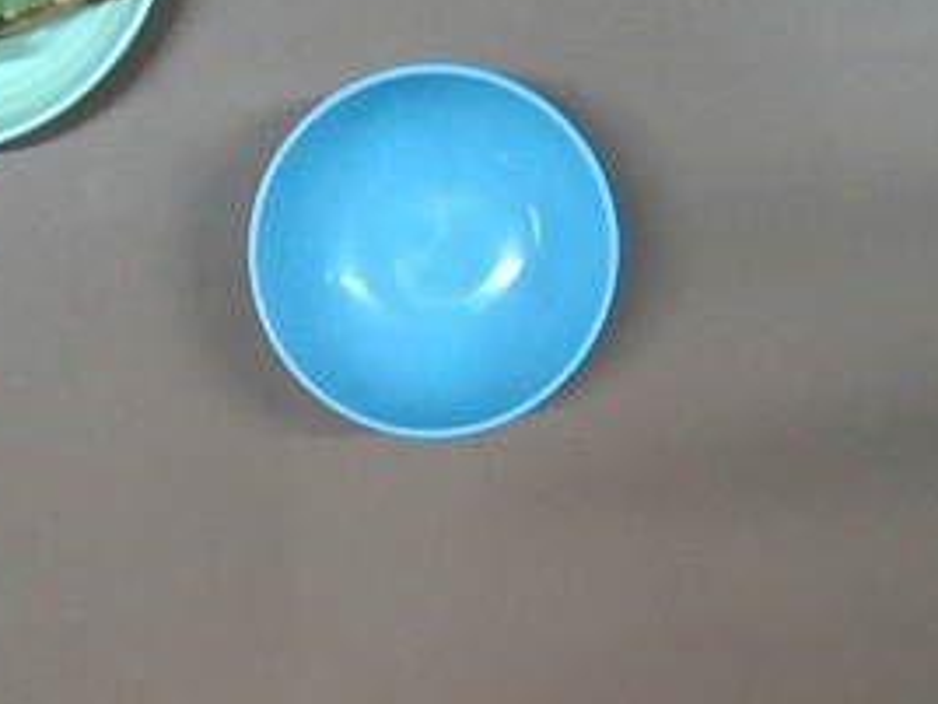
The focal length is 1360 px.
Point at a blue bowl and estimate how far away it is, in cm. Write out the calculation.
Position in the image: (435, 250)
Endpoints: (246, 252), (621, 252)
Size in the image = 621 - 246 = 375 px
True size ≈ 13.7 cm
Depth = focal length * true size / size in the image = 1360 * 13.7 / 375 = 49.7 cm
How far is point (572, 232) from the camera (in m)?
0.51
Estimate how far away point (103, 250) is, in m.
0.55
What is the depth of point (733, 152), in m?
0.54
